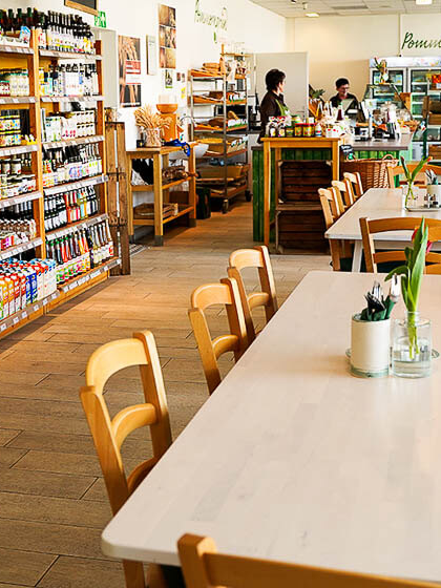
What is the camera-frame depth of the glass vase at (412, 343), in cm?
241.8
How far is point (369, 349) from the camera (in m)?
2.412
